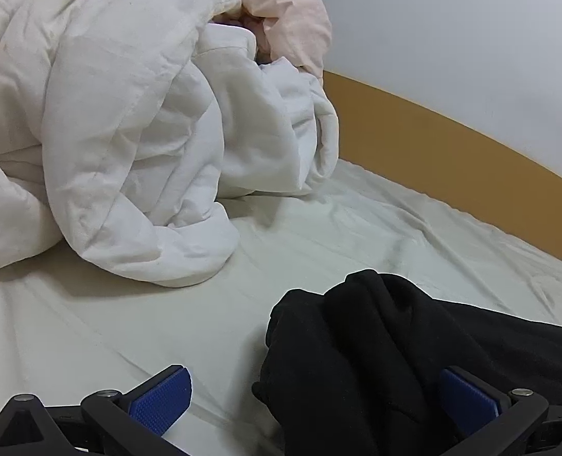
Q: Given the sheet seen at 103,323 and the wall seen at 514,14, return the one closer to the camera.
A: That would be the sheet.
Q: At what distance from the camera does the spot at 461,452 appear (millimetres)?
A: The depth is 60 mm.
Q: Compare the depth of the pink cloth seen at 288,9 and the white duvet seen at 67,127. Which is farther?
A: That's the pink cloth.
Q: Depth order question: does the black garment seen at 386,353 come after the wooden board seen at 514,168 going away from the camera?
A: no
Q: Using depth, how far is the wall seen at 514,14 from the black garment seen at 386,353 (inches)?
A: Approximately 42 in.
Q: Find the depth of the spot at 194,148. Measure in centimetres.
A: Looks like 29 cm.
